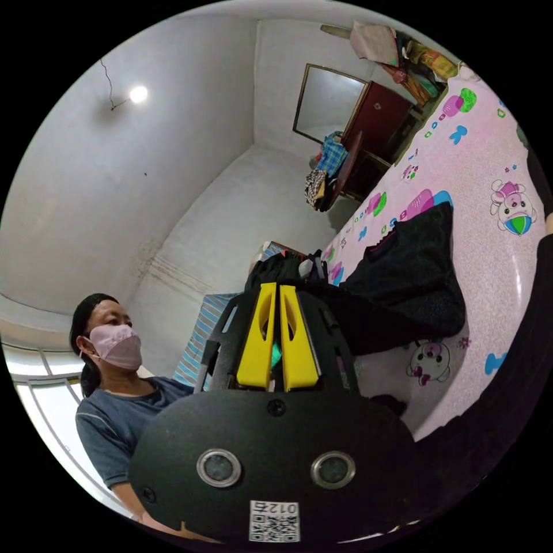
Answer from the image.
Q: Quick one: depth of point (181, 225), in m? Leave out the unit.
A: 2.816
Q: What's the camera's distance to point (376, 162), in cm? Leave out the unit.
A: 170.5
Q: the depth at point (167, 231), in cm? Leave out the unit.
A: 269.2
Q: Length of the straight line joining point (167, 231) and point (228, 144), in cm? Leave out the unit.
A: 231.0
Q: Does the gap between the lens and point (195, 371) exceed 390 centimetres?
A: no
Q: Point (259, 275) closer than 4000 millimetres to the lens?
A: yes
